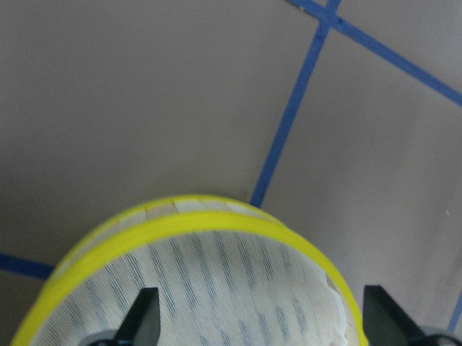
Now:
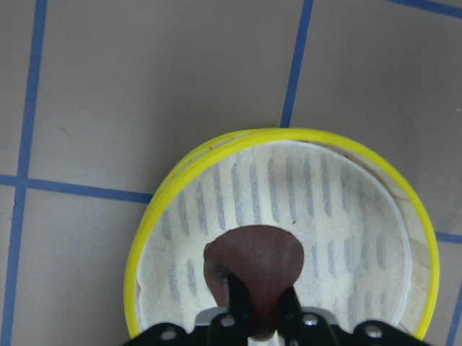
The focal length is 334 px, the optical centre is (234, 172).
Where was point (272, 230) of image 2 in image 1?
moved
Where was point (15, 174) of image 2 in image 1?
out of view
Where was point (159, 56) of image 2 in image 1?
[106, 67]
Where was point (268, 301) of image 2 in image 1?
moved
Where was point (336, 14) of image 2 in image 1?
[344, 73]
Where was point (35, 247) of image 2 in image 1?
out of view
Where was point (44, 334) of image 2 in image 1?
out of view
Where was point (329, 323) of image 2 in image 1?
on the gripper
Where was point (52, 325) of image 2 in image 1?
out of view
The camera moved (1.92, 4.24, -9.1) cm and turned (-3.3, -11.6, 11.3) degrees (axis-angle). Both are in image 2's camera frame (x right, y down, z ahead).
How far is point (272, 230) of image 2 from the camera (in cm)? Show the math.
Match in image 1: it moved, so can't triangulate
Depth ≈ 14.1 cm
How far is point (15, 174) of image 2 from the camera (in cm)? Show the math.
Match in image 1: out of view, so can't triangulate
Depth ≈ 31.5 cm
